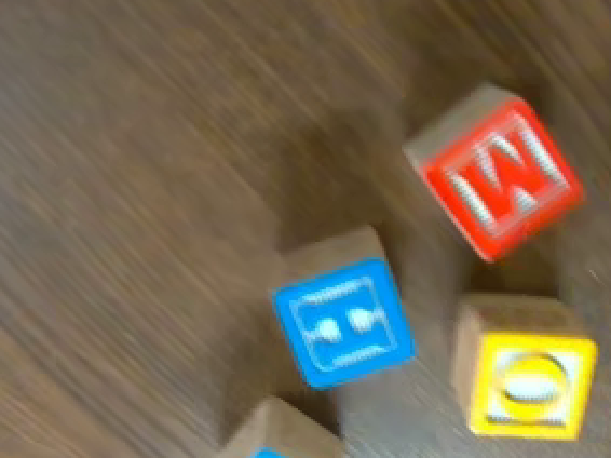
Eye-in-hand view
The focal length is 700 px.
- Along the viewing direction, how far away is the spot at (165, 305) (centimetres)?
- 21.4 centimetres from the camera.
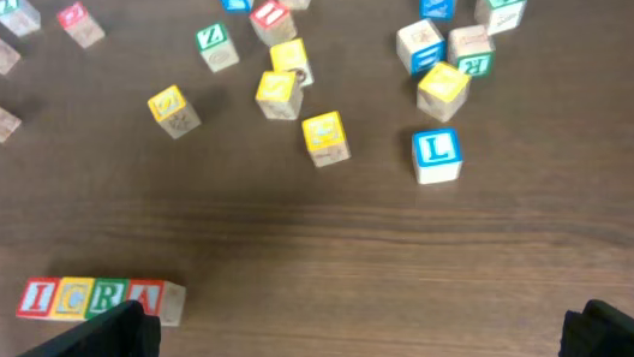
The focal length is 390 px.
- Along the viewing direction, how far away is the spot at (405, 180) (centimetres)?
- 32.0 centimetres from the camera.
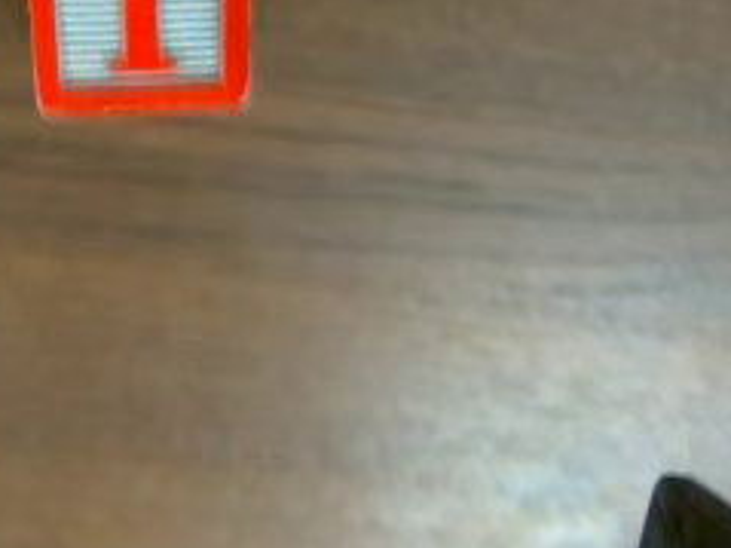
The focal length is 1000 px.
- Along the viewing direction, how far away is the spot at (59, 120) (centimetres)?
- 16.3 centimetres from the camera.
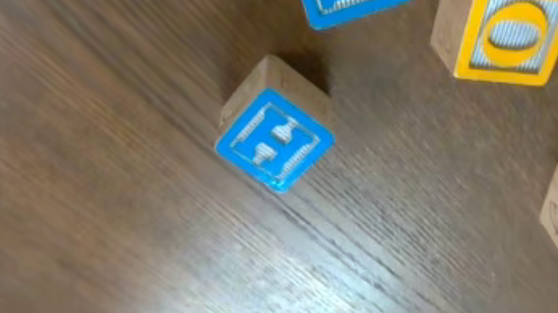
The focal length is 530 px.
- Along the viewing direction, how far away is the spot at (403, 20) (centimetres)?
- 18.2 centimetres from the camera.
